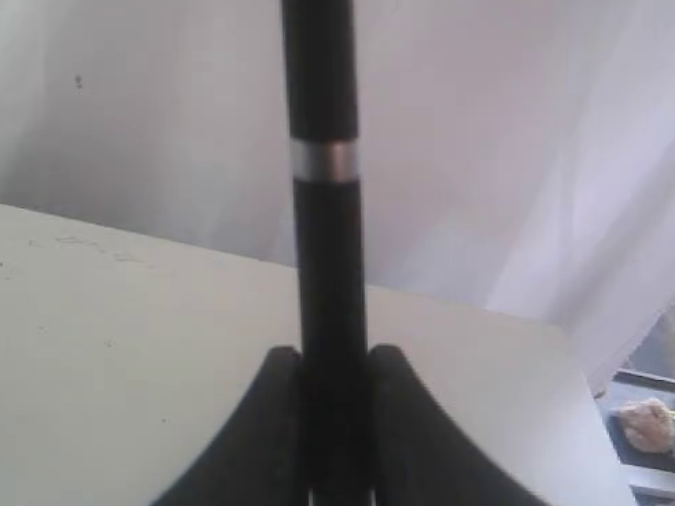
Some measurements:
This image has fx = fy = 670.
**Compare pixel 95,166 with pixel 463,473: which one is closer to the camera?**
Going with pixel 463,473.

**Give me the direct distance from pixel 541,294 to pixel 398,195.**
I get 207 millimeters.

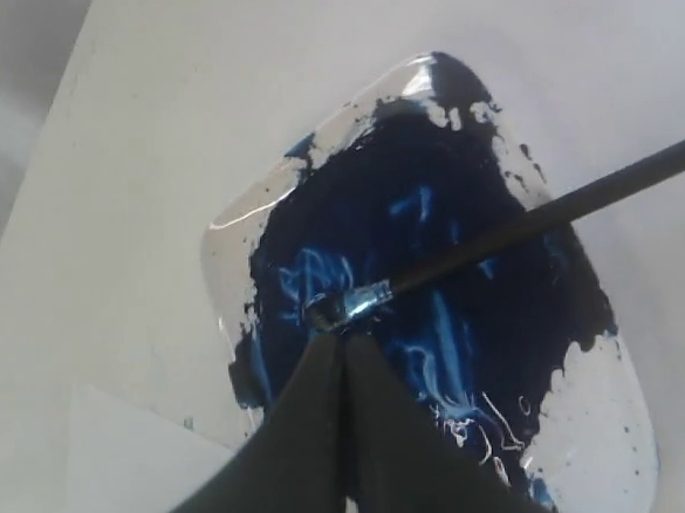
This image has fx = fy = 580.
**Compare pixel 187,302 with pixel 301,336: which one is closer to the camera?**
Going with pixel 301,336.

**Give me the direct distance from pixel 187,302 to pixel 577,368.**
I get 298 millimeters.

